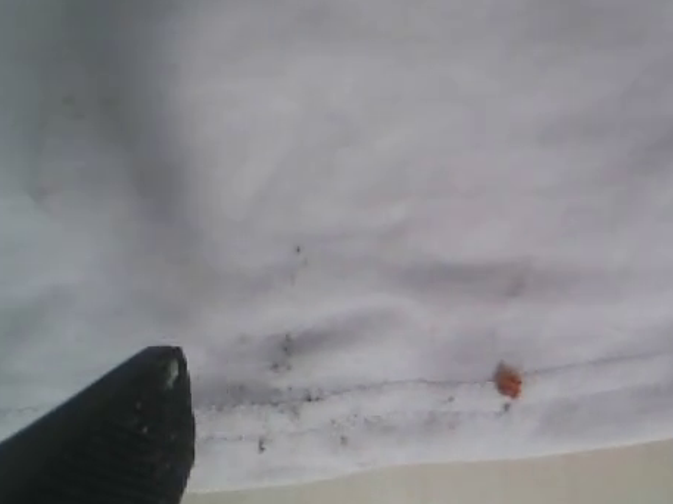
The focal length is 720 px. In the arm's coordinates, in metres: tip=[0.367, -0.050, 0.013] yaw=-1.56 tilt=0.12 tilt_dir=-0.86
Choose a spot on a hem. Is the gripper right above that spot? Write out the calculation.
Hem: at (380, 420)
Where the gripper would land: (418, 310)
Offset right in the image ≈ -0.008 m
Offset up in the image ≈ -0.024 m
Image right, in the arm's axes = (cos(yaw), sin(yaw)) = (cos(-1.56), sin(-1.56)) = (0.011, -1.000)
Image up, in the arm's axes = (-sin(yaw), cos(yaw)) = (1.000, 0.011)
Move = offset right × image right + offset up × image up = -0.008 × (0.011, -1.000) + (-0.024) × (1.000, 0.011) = (-0.024, 0.008) m
Target = tip + move = (0.367, -0.050) + (-0.024, 0.008) = (0.343, -0.042) m
Length of the move = √((-0.024)² + 0.008²) = 0.025 m
Lined up (within 0.02 m)? 0.025 ≥ 0.02, so no
